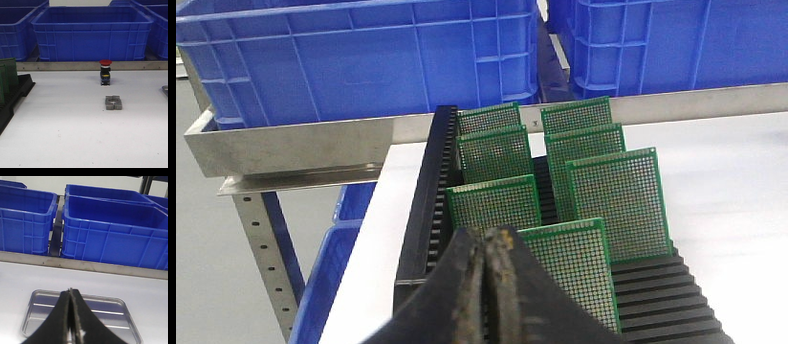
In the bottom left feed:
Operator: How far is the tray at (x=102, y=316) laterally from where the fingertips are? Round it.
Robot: Right by 3 inches
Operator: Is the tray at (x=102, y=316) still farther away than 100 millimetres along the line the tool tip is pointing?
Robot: Yes
